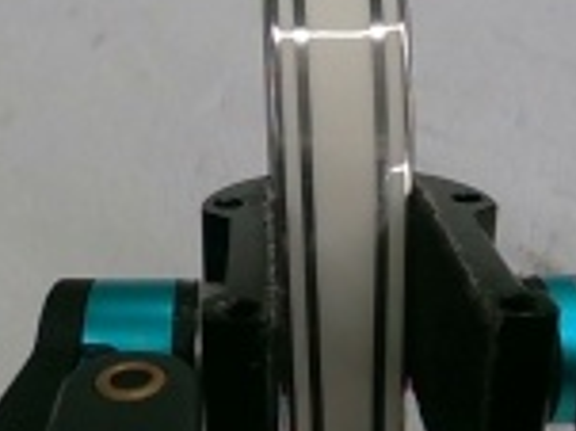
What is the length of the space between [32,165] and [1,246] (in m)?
0.022

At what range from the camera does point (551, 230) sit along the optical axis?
17.3cm

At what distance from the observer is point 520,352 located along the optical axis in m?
0.076

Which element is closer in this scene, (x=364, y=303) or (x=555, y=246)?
(x=364, y=303)

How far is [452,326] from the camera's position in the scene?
86 mm

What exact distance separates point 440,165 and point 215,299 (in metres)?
0.113

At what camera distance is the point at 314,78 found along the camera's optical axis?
9.6cm

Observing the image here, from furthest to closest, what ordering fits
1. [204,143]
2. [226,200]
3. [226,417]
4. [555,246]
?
[204,143] > [555,246] > [226,200] > [226,417]

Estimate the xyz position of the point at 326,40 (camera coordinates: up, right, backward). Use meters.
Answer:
(0.020, 0.004, -0.096)

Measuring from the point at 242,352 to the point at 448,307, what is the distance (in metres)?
0.023

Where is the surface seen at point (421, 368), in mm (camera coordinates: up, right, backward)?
(-18, 15, -96)

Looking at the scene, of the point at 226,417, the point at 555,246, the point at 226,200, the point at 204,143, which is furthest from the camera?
the point at 204,143

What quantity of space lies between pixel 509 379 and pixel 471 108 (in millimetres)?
123

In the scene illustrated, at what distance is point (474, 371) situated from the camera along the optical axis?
7.9 cm

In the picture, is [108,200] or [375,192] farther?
[108,200]

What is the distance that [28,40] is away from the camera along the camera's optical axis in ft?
0.708

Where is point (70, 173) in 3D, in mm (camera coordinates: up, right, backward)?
(10, -51, -190)

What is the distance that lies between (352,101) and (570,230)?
3.66 inches

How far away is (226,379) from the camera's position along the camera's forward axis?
78mm

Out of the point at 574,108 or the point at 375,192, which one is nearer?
the point at 375,192

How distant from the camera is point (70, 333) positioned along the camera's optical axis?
0.083m

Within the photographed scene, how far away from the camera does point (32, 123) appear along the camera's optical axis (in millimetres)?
199
